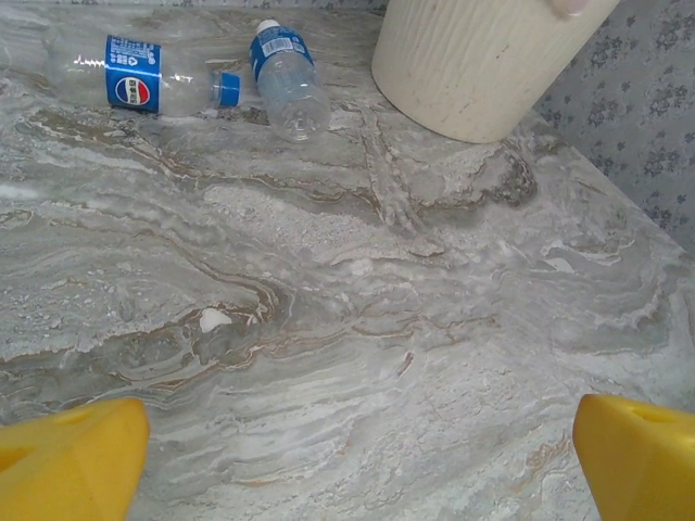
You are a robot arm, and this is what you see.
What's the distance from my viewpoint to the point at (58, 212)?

0.314 m from the camera.

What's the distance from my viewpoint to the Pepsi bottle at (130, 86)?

0.363 m from the camera.

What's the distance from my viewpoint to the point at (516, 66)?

0.451 m from the camera.

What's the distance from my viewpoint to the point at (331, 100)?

0.508 m from the camera.

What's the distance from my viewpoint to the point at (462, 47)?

0.446 m from the camera.

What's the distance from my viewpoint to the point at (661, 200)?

0.634 m from the camera.

